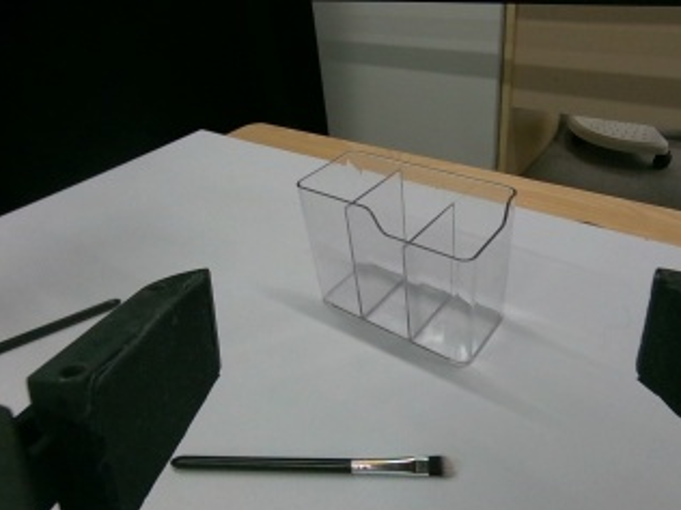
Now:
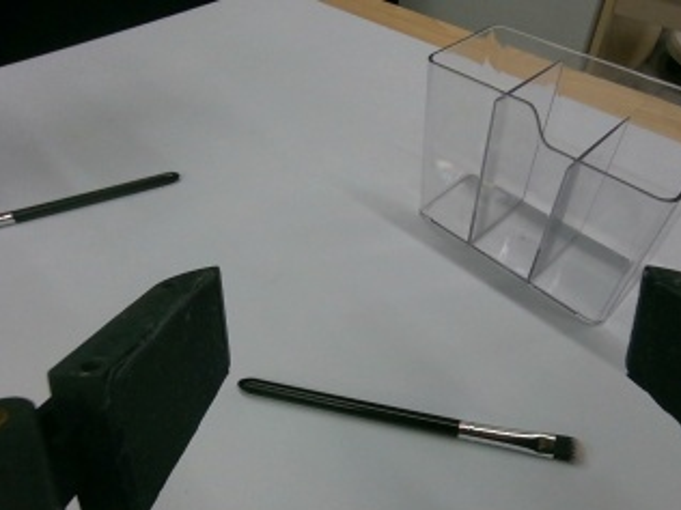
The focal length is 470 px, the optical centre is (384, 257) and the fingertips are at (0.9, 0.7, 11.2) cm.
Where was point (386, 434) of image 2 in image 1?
[293, 482]
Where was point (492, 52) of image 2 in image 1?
[346, 173]
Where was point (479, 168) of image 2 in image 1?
[351, 260]
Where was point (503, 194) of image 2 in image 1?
[392, 275]
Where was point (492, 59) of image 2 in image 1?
[345, 178]
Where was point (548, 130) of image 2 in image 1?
[385, 224]
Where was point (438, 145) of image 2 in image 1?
[321, 246]
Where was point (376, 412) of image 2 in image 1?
[284, 465]
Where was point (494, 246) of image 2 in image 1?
[383, 317]
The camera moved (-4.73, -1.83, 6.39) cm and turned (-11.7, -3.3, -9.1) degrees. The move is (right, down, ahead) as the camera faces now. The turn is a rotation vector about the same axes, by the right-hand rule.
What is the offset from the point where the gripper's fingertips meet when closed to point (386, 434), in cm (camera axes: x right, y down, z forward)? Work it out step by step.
Same point in image 1: (293, 482)
Lens distortion: small
Without the rotation = (293, 482) rotated by (11.7, 3.3, 9.1) degrees = (302, 358)
Disparity in x = 302 - 386 = -84 px
Pixels from centre = 302 - 384 = -82 px
Depth = (focal length * move right - pixels from centre * move ahead) / disparity = (470 * (-4.73) - (-82) * 6.39) / (-84) = (-2223.1 - (-523.98)) / (-84) = -1699.12 / (-84) = 20.2 cm
Right of the camera = (x - centre x) * depth / focal length = (386 - 384) * 20.2 / 470 = 0.1 cm
Down from the camera = (y - centre y) * depth / focal length = (434 - 257) * 20.2 / 470 = 7.6 cm
Offset = (right, down, depth) - fingertips = (0.1, 7.6, 20.2) - (0.9, 0.7, 11.2) = (-0.8, 6.9, 9.0) cm
Between the fingers? no
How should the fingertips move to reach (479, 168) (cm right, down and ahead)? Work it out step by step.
Same point in image 1: (351, 260)
Lens distortion: small
Without the rotation = (351, 260) rotated by (11.7, 3.3, 9.1) degrees = (385, 160)
Disparity in x = 385 - 479 = -94 px
Pixels from centre = 385 - 384 = 1 px
Depth = (focal length * move right - pixels from centre * move ahead) / disparity = (470 * (-4.73) - 1 * 6.39) / (-94) = (-2223.1 - 6.39) / (-94) = -2229.49 / (-94) = 23.7 cm
Right of the camera = (x - centre x) * depth / focal length = (479 - 384) * 23.7 / 470 = 4.8 cm
Down from the camera = (y - centre y) * depth / focal length = (168 - 257) * 23.7 / 470 = -4.5 cm
Offset = (right, down, depth) - fingertips = (4.8, -4.5, 23.7) - (0.9, 0.7, 11.2) = (3.9, -5.2, 12.5) cm
Between the fingers? no
